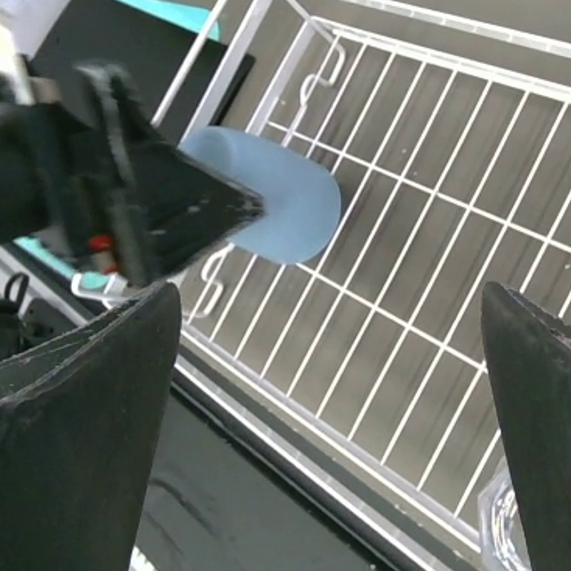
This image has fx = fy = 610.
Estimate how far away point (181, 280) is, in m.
0.535
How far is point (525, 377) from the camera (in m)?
0.115
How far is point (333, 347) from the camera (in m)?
0.451
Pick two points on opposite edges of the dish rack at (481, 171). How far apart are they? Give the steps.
True size ≈ 30.4 cm
Edge pixels: (442, 537), (570, 43)
Size in pixels = √((570 − 442)² + (537 − 43)²) = 510 px
